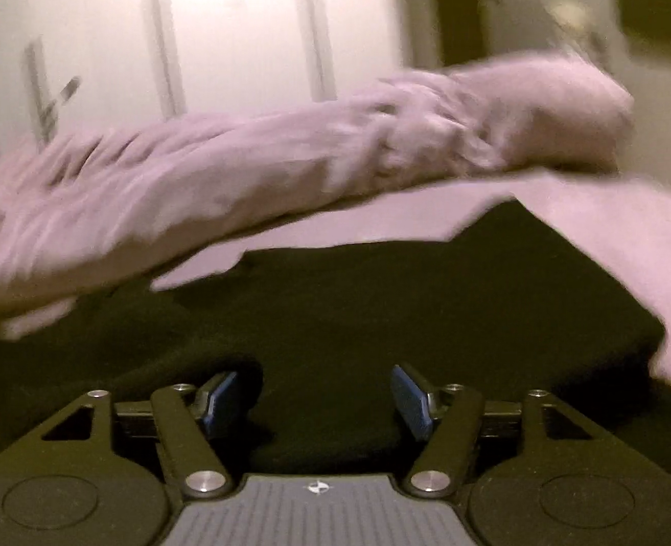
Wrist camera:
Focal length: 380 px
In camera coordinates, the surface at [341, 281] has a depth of 29.2 centimeters.
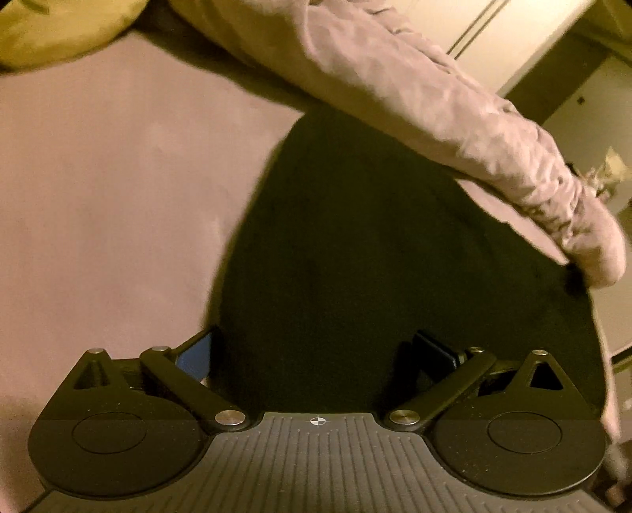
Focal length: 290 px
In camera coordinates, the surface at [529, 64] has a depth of 133.2 centimeters.
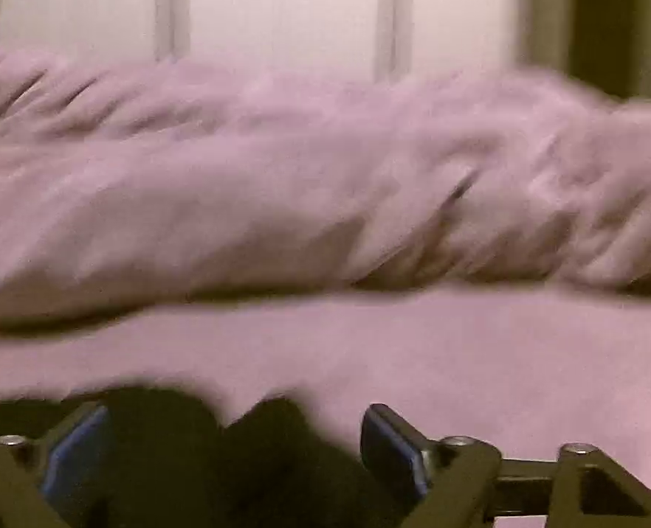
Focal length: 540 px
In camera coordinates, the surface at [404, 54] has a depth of 194.3 centimeters.
